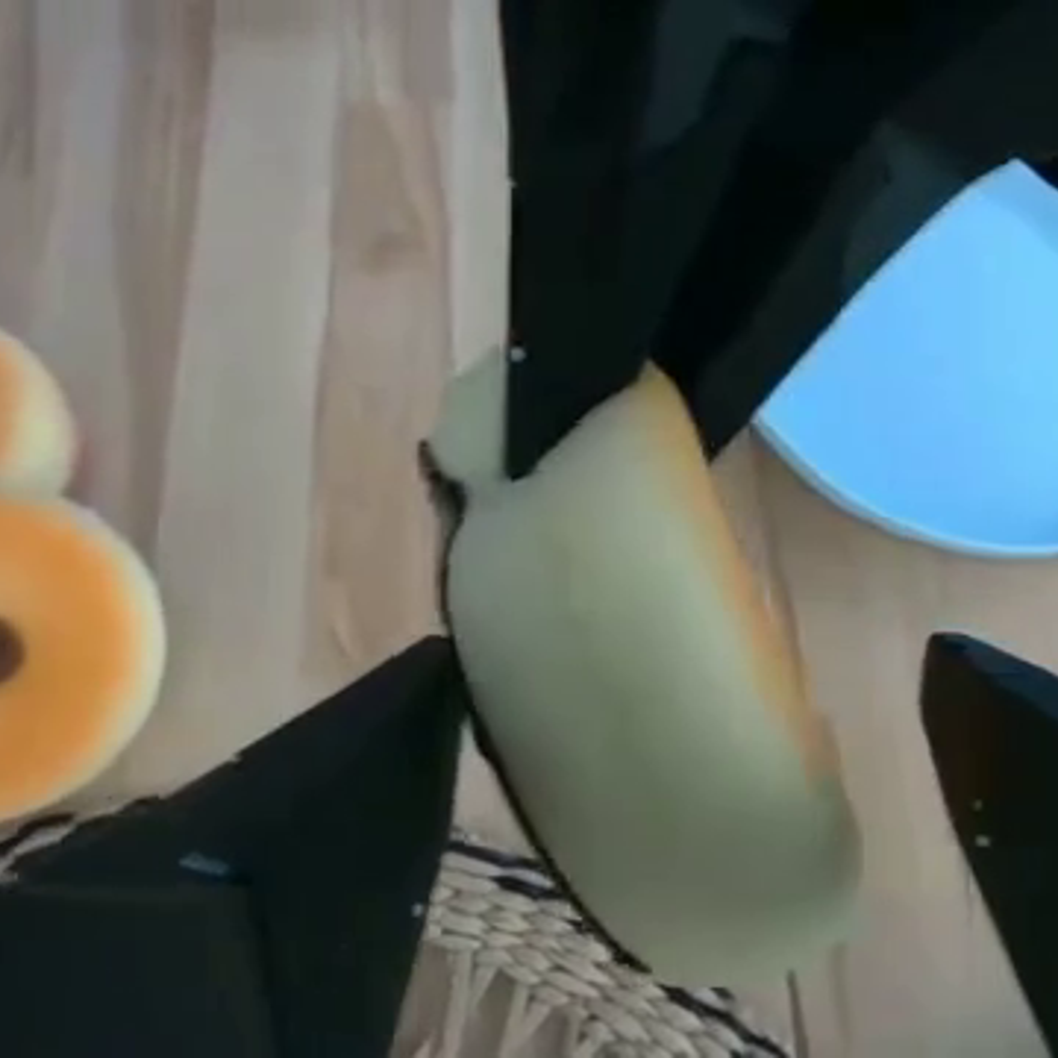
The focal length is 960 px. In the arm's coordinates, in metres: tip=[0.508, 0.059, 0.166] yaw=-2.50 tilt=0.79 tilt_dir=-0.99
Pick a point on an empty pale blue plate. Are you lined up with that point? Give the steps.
Empty pale blue plate: pixel (1056, 383)
Where the gripper would land, going straight down: (717, 684)
Offset right in the image ≈ 0.154 m
Offset up in the image ≈ 0.157 m
Image right, in the arm's axes = (cos(yaw), sin(yaw)) = (cos(-2.50), sin(-2.50)) = (-0.801, -0.598)
Image up, in the arm's axes = (-sin(yaw), cos(yaw)) = (0.598, -0.801)
Move = offset right × image right + offset up × image up = 0.154 × (-0.801, -0.598) + 0.157 × (0.598, -0.801) = (-0.029, -0.218) m
Target = tip + move = (0.508, 0.059) + (-0.029, -0.218) = (0.479, -0.159) m
Distance to move = √((-0.029)² + (-0.218)²) = 0.220 m
Lined up (within 0.02 m)? 0.220 ≥ 0.02, so no
